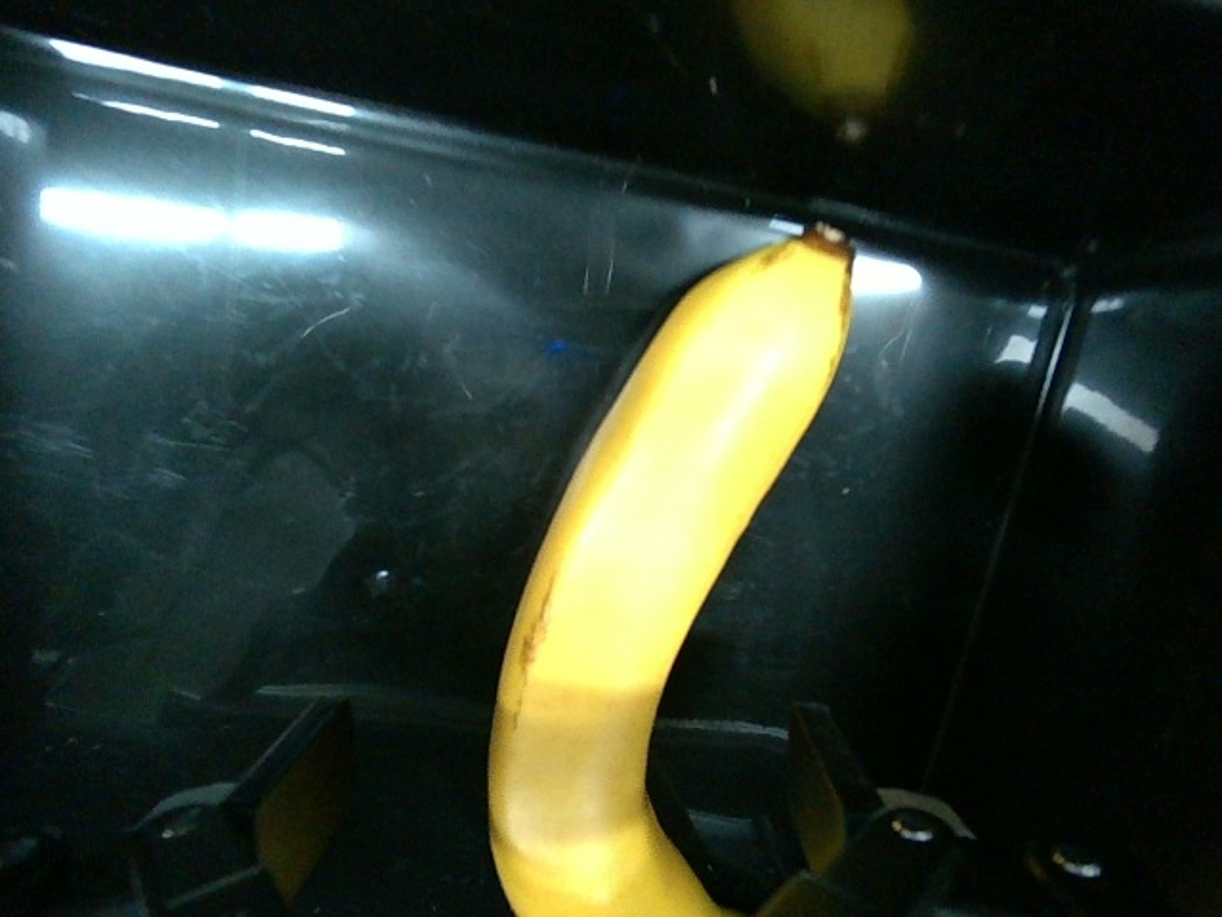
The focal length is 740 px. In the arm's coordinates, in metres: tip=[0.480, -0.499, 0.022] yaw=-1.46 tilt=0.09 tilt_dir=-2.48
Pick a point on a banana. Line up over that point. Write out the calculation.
Banana: pixel (707, 421)
Spot straight below the gripper: (570, 746)
Gap right in the picture ≈ 0.028 m
Gap up in the picture ≈ 0.073 m
Picture right, in the arm's axes = (cos(yaw), sin(yaw)) = (cos(-1.46), sin(-1.46)) = (0.111, -0.994)
Picture up, in the arm's axes = (-sin(yaw), cos(yaw)) = (0.994, 0.111)
Move = gap right * picture right + gap up * picture up = 0.028 * (0.111, -0.994) + 0.073 * (0.994, 0.111) = (0.076, -0.020) m
Target = tip + move = (0.480, -0.499) + (0.076, -0.020) = (0.556, -0.519) m
Length of the move = sqrt(0.076^2 + (-0.020)^2) = 0.079 m
Lined up already (within 0.02 m)? 0.079 >= 0.02, so no
